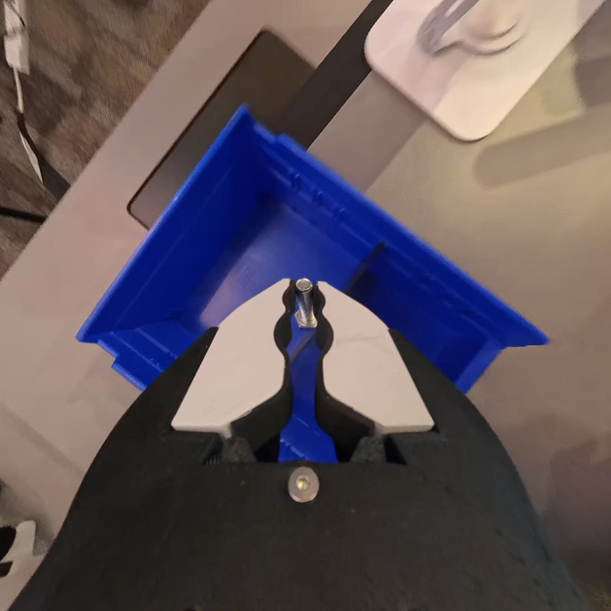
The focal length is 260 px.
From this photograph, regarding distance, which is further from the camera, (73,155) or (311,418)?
(73,155)

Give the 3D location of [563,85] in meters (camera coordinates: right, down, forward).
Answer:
(0.274, -0.234, 0.272)

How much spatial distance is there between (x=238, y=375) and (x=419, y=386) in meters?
0.05

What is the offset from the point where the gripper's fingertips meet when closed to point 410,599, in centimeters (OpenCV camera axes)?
(1.5, 5.3, -10.6)

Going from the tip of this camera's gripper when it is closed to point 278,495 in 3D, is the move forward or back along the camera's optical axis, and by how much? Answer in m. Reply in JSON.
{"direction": "back", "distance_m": 0.095}

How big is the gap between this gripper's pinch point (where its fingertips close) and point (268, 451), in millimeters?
160

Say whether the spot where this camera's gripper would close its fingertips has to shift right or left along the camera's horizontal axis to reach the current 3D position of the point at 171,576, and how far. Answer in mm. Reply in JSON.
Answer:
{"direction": "left", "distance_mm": 20}

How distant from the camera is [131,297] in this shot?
211 millimetres

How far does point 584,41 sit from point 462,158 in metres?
0.17

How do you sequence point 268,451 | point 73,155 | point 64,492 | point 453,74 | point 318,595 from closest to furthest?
point 318,595 → point 268,451 → point 453,74 → point 64,492 → point 73,155

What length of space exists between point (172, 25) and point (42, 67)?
1.843ft

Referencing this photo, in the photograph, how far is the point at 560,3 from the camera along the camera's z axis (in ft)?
0.87

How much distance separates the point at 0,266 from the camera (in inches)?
42.76

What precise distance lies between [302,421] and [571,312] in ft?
1.05

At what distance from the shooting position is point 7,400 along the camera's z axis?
0.30 m

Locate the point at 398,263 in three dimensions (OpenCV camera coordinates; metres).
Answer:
(0.083, -0.038, 0.228)

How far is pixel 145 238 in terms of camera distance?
0.621ft

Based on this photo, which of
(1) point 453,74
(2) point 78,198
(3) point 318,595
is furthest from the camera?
(2) point 78,198

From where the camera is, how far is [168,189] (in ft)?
0.95

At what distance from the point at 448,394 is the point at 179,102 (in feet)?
1.24

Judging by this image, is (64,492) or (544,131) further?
(64,492)

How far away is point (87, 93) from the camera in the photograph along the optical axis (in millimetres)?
1044

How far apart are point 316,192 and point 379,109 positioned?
0.15 metres

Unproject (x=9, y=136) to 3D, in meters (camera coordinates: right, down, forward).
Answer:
(-1.224, -0.697, 1.059)

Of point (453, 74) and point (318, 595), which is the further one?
point (453, 74)

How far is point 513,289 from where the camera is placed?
28.2 cm

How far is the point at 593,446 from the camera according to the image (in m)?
0.28
